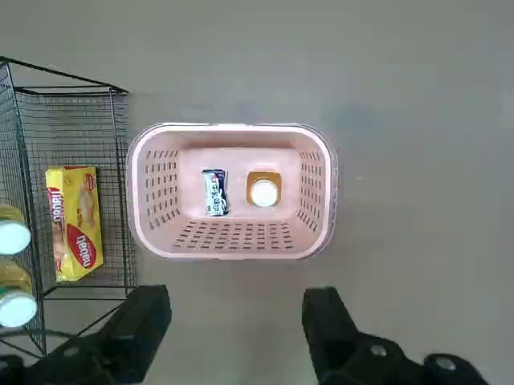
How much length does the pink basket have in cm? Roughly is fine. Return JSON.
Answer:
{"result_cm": 30}
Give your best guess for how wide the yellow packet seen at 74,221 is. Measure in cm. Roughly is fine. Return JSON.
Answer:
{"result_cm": 9}
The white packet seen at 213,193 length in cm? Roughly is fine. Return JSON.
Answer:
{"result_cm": 9}
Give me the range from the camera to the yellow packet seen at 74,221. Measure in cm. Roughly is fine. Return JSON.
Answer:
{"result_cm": 55}
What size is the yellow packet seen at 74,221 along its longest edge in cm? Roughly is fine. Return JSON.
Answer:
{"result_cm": 20}
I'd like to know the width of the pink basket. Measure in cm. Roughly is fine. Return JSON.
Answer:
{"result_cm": 20}
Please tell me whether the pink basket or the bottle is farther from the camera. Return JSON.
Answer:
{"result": "pink basket"}
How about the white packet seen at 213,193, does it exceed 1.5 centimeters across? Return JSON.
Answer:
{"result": true}
